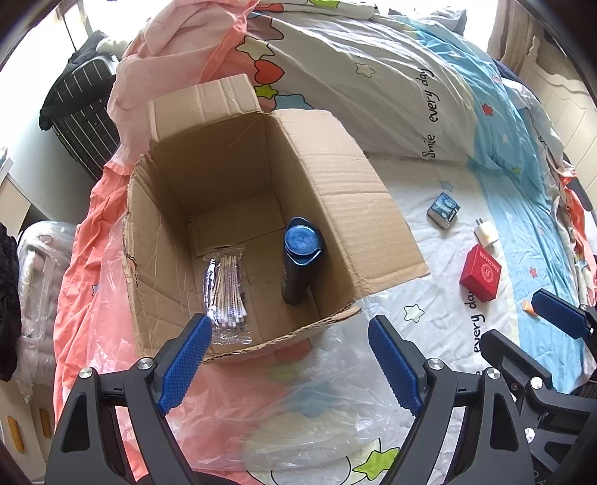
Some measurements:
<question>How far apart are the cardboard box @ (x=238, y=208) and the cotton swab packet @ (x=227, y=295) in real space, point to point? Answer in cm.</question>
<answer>14.5</answer>
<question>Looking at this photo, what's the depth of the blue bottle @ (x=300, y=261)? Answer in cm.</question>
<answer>17.4</answer>
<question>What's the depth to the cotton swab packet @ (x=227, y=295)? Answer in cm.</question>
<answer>28.9</answer>
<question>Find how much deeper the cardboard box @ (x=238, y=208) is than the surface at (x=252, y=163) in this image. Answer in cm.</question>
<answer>5.0</answer>
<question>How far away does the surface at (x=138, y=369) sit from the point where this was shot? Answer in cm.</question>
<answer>6.4</answer>
